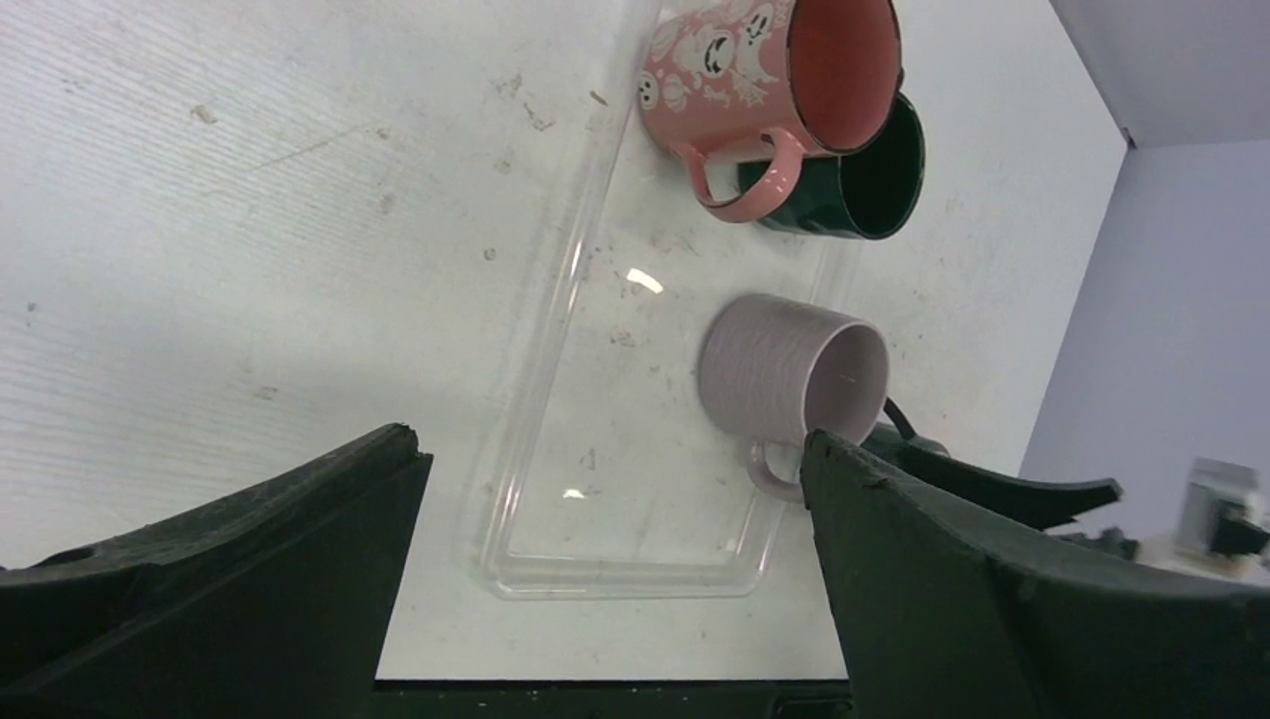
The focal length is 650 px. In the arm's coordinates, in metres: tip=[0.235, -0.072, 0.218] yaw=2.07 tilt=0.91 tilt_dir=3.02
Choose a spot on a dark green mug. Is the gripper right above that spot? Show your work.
Dark green mug: at (822, 205)
Going straight down, the gripper lands at: (365, 335)
Gap right in the picture ≈ 0.245 m
Gap up in the picture ≈ 0.068 m
Picture right, in the arm's axes = (cos(yaw), sin(yaw)) = (cos(2.07), sin(2.07)) = (-0.479, 0.878)
Picture up, in the arm's axes = (-sin(yaw), cos(yaw)) = (-0.878, -0.479)
Move = gap right · picture right + gap up · picture up = 0.245 · (-0.479, 0.878) + 0.068 · (-0.878, -0.479) = (-0.177, 0.183) m
New position = tip + move = (0.235, -0.072) + (-0.177, 0.183) = (0.058, 0.111) m
Length of the move = √((-0.177)² + 0.183²) = 0.255 m
Lined up (within 0.02 m)? 0.255 ≥ 0.02, so no
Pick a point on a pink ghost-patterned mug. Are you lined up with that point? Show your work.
Pink ghost-patterned mug: at (769, 75)
Going straight down, the gripper lands at: (365, 335)
Gap right in the picture ≈ 0.156 m
Gap up in the picture ≈ 0.121 m
Picture right, in the arm's axes = (cos(yaw), sin(yaw)) = (cos(2.07), sin(2.07)) = (-0.479, 0.878)
Picture up, in the arm's axes = (-sin(yaw), cos(yaw)) = (-0.878, -0.479)
Move = gap right · picture right + gap up · picture up = 0.156 · (-0.479, 0.878) + 0.121 · (-0.878, -0.479) = (-0.181, 0.079) m
New position = tip + move = (0.235, -0.072) + (-0.181, 0.079) = (0.054, 0.007) m
Length of the move = √((-0.181)² + 0.079²) = 0.197 m
Lined up (within 0.02 m)? 0.197 ≥ 0.02, so no
